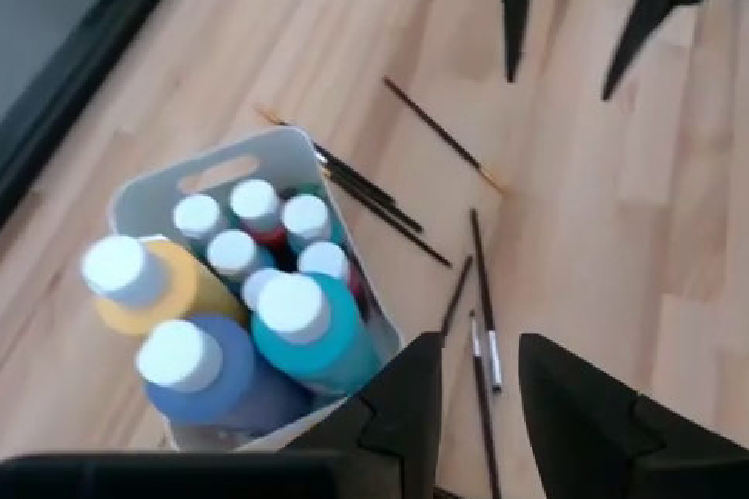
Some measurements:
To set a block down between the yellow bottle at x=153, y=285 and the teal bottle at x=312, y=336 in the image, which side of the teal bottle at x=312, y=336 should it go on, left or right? Left
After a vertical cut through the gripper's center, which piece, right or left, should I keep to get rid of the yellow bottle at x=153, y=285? Right
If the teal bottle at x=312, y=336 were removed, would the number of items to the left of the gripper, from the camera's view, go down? Yes
